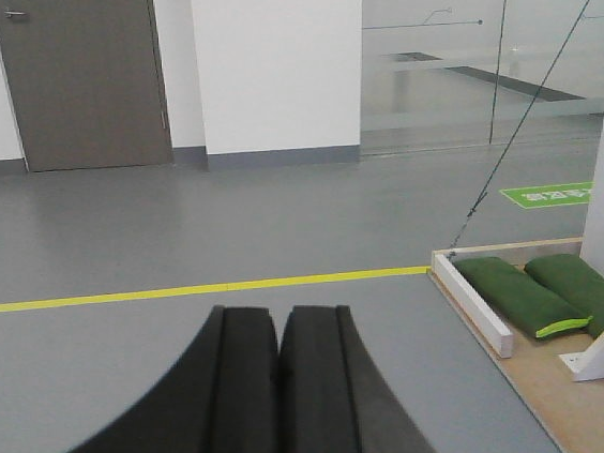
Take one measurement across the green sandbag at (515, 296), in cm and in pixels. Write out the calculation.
Actual span ≈ 40.3 cm
Endpoints: (461, 260), (565, 330)
Apparent span = sqrt((565 - 461)^2 + (330 - 260)^2) = 125 px
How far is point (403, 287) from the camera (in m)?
1.854
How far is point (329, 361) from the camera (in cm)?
10.5
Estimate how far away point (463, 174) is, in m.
2.919
